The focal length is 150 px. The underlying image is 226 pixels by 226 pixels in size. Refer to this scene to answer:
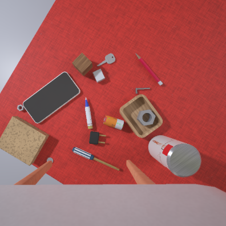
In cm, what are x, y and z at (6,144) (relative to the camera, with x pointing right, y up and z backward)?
(-28.4, -8.4, -36.5)

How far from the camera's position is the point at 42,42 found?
0.400 meters

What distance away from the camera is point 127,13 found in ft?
1.383

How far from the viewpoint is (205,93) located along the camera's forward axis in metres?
0.440

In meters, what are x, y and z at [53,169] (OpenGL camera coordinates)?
(-0.168, -0.157, -0.401)

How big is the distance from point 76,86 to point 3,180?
3.612 ft

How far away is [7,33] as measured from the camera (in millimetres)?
1024

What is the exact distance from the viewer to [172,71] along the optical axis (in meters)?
0.432

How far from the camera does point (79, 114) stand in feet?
1.338

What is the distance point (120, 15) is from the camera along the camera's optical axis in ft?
1.377

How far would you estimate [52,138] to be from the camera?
1.315 feet

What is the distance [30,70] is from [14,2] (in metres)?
1.064

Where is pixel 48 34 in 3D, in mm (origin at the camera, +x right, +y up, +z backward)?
(-182, 219, -401)

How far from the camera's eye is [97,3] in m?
0.414
